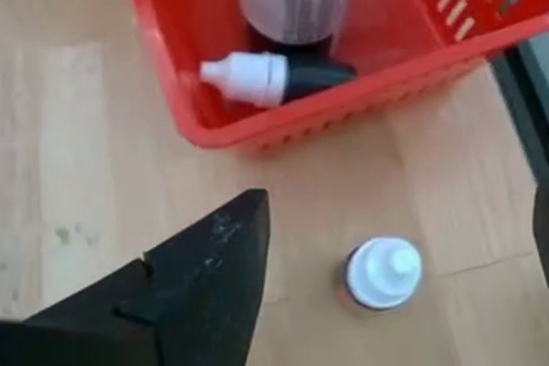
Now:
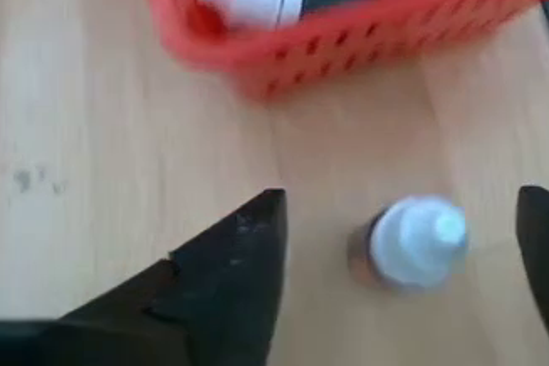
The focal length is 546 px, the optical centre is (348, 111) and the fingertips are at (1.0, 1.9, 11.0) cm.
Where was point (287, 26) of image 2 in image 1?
[274, 100]
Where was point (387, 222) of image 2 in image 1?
[358, 258]
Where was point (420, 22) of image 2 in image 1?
[384, 94]
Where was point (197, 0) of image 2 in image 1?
[199, 82]
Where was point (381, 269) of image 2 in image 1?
[357, 295]
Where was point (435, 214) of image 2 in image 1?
[393, 251]
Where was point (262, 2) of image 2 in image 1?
[253, 81]
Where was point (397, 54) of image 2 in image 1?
[367, 112]
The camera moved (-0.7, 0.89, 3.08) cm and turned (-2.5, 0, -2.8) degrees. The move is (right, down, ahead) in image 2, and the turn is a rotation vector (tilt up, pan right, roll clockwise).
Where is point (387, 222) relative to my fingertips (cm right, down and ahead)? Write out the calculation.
Match in image 1: (358, 258)
Lens distortion: small
Without the rotation = (358, 258) rotated by (2.5, 0, 2.8) degrees = (351, 233)
Parallax in x = 351 - 387 = -36 px
Pixels from centre = 351 - 348 = 3 px
Depth = (focal length · move right - pixels from centre · move ahead) / parallax = (546 · (-0.7) - 3 · 3.08) / (-36) = (-382.2 - 9.24) / (-36) = -391.44 / (-36) = 10.9 cm
Right of the camera = (x - centre x) · depth / focal length = (387 - 348) · 10.9 / 546 = 0.8 cm
Down from the camera = (y - centre y) · depth / focal length = (222 - 111) · 10.9 / 546 = 2.2 cm
Offset = (right, down, depth) - fingertips = (0.8, 2.2, 10.9) - (1.0, 1.9, 11.0) = (-0.2, 0.3, -0.1) cm
Is that point where the fingertips would close? yes
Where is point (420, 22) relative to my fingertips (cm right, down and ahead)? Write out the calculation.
Match in image 1: (384, 94)
Lens distortion: small
Without the rotation = (384, 94) rotated by (2.5, 0, 2.8) degrees = (385, 72)
Parallax in y = 72 - 22 = 50 px
Pixels from centre = 72 - 111 = -39 px
Depth = (focal length · move down - pixels from centre · move ahead) / parallax = (546 · 0.89 - (-39) · 3.08) / 50 = (485.94 - (-120.12)) / 50 = 606.06 / 50 = 12.1 cm
Right of the camera = (x - centre x) · depth / focal length = (420 - 348) · 12.1 / 546 = 1.6 cm
Down from the camera = (y - centre y) · depth / focal length = (22 - 111) · 12.1 / 546 = -2.0 cm
Offset = (right, down, depth) - fingertips = (1.6, -2.0, 12.1) - (1.0, 1.9, 11.0) = (0.6, -3.9, 1.1) cm
Is that point where the fingertips would close? no
